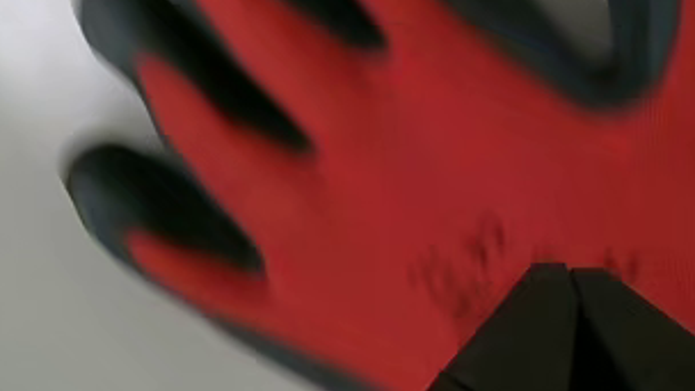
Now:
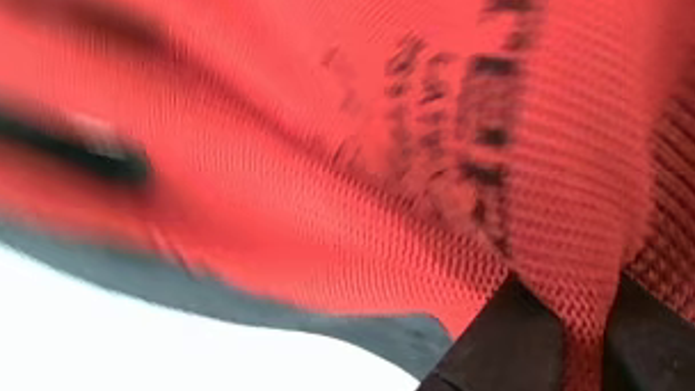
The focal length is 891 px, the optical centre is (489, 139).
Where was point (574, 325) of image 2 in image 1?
on the gripper
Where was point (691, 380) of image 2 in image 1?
on the gripper
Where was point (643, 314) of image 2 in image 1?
on the gripper
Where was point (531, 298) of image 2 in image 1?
on the gripper
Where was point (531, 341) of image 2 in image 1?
on the gripper
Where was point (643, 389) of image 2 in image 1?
on the gripper
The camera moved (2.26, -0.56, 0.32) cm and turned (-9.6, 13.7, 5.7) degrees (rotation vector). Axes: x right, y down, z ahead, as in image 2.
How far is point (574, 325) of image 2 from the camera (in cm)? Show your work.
Same point in image 1: it moves with the camera, so can't triangulate
Depth ≈ 8.8 cm
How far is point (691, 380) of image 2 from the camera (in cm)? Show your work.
Same point in image 1: it moves with the camera, so can't triangulate
Depth ≈ 7.3 cm
